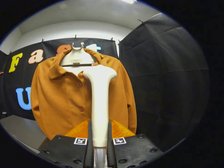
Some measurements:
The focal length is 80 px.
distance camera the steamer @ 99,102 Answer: 123 millimeters.
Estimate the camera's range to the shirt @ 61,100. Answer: 224 millimeters.
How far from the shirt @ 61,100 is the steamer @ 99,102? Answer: 190 millimeters.
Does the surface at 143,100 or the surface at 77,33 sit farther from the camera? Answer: The surface at 77,33.
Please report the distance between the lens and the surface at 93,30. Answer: 976 millimeters.
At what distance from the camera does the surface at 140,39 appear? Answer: 651 millimeters.
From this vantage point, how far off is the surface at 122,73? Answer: 352 millimeters.
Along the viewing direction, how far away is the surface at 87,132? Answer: 79 millimeters.
